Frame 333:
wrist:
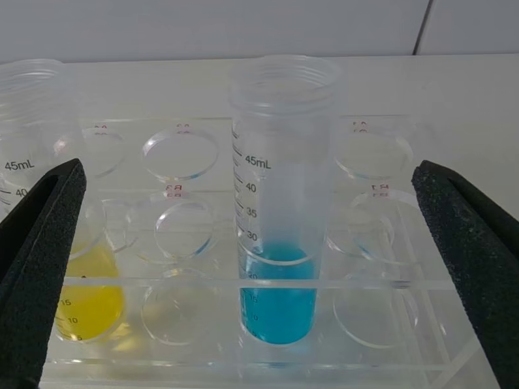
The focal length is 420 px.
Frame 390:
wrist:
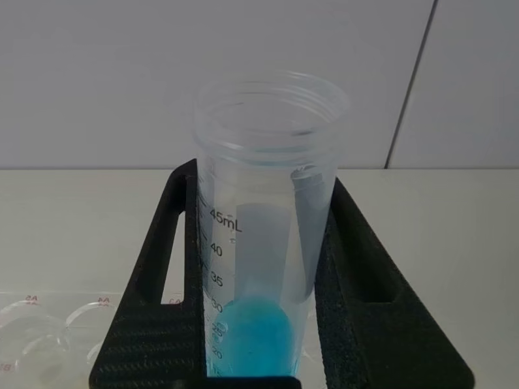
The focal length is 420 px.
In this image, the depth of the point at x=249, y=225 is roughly ninety-four millimetres.
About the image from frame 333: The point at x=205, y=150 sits two hundred sixty-seven millimetres from the camera.
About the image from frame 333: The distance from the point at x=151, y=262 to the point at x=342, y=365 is one hundred one millimetres.
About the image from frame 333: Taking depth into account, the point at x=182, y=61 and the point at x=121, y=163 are one hundred twenty-one millimetres apart.
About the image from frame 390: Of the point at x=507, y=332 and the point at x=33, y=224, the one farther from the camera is the point at x=33, y=224.
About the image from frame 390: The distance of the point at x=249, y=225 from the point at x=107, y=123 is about two hundred ninety-eight millimetres.
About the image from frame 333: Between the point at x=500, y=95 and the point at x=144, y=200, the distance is two hundred fifty-eight millimetres.
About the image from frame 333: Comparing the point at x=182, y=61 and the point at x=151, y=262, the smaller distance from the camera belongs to the point at x=151, y=262.
